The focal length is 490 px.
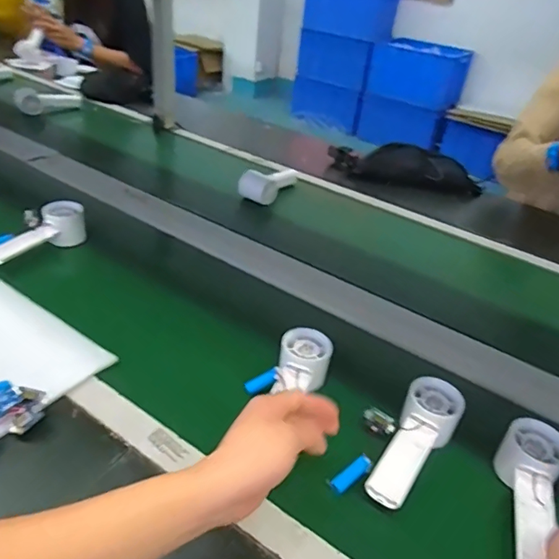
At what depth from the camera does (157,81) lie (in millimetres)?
1375

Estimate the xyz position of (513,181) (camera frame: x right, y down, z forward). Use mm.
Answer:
(546, -229, 1142)

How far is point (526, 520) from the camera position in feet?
1.478

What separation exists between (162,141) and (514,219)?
975 millimetres

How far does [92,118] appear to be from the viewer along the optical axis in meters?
1.670

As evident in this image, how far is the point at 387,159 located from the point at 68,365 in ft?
3.050

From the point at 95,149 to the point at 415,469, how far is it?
5.511ft

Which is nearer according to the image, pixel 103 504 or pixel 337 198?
pixel 103 504

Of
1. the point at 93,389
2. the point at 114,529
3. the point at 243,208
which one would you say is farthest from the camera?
the point at 243,208

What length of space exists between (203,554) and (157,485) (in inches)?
4.76

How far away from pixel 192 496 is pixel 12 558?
0.370ft

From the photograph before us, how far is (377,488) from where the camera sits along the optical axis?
0.464 meters

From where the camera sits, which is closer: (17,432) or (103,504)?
(103,504)

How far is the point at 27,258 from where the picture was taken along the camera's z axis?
75.0cm

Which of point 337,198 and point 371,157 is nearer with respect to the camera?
point 337,198

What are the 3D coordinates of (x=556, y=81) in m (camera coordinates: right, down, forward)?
(0.647, -0.462, 1.143)

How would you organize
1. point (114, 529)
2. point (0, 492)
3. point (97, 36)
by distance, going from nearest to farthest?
point (114, 529) → point (0, 492) → point (97, 36)

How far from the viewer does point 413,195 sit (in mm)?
1251

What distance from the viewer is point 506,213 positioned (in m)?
1.248

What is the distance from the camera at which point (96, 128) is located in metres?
1.716

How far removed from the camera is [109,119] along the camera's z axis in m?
1.697

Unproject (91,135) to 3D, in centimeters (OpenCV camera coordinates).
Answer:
(-66.6, -50.8, 173.1)

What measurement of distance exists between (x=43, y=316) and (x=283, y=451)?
0.420 m
